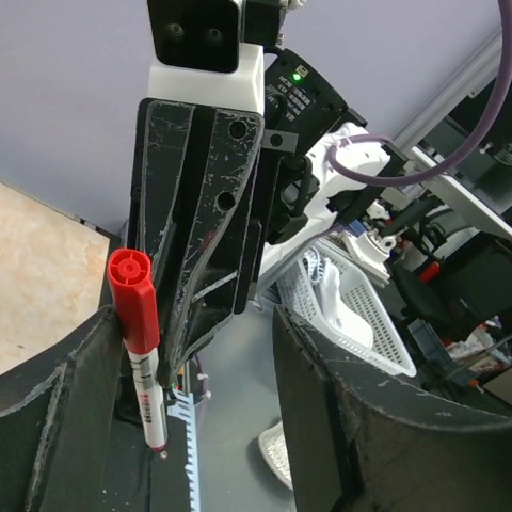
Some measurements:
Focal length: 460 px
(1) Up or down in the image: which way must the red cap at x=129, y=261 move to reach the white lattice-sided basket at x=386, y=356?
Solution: Down.
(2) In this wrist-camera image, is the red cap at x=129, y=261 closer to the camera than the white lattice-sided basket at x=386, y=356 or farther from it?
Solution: Closer.
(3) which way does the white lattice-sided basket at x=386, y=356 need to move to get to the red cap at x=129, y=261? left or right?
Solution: Left.
